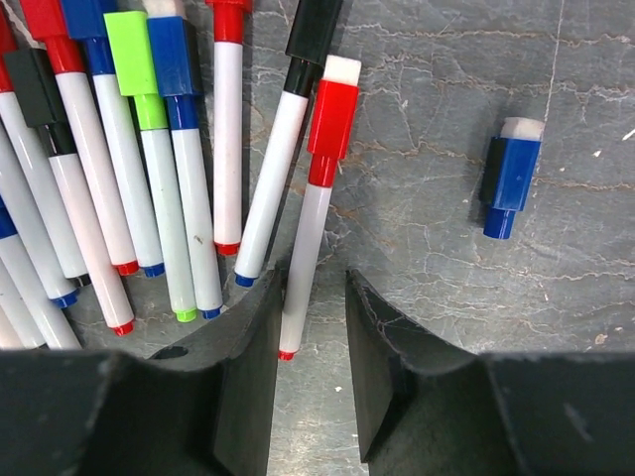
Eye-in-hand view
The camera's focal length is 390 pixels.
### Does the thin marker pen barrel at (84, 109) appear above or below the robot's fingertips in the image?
In the image, the thin marker pen barrel at (84, 109) is above the robot's fingertips.

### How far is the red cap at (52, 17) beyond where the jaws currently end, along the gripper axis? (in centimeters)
4.6 cm along the approach axis.

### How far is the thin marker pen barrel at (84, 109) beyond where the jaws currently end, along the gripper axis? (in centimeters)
3.3 cm along the approach axis.

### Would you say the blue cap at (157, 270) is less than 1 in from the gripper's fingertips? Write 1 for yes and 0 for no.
0

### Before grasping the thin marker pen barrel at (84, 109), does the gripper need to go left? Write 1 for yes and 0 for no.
1

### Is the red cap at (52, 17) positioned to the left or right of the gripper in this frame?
Left.

